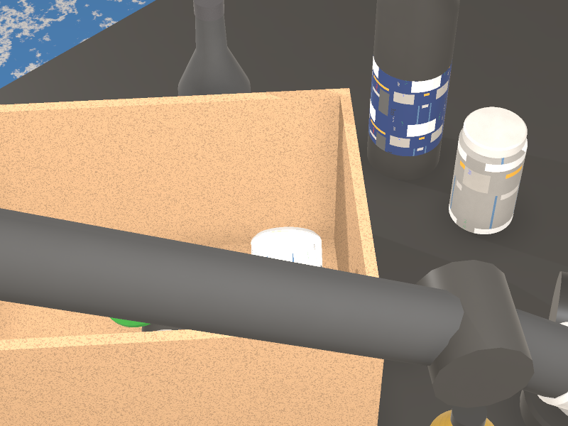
Operator: Find the real distance, not the image one, between the surface at 270,402 and the jar @ 488,170.
a. 37.8 cm
b. 9.7 cm
c. 19.2 cm
Robot: a
Operator: distance from camera to the jar @ 488,170?
a. 986.7 cm
b. 249.1 cm
c. 495.7 cm
d. 125.1 cm
Robot: d
Operator: distance from the surface at 208,360 to the surface at 183,424?
a. 2.9 cm
b. 1.5 cm
c. 5.4 cm
d. 10.2 cm
Robot: d
Operator: What is the depth value of the surface at 96,316?
a. 125.4 cm
b. 255.3 cm
Robot: a
Operator: 60 cm — is the surface at 270,402 closer than that to the camera?
a. Yes
b. No
Robot: b
Operator: Please determine whether the surface at 183,424 is closer to the camera than the surface at 241,201.
a. Yes
b. No
Robot: a
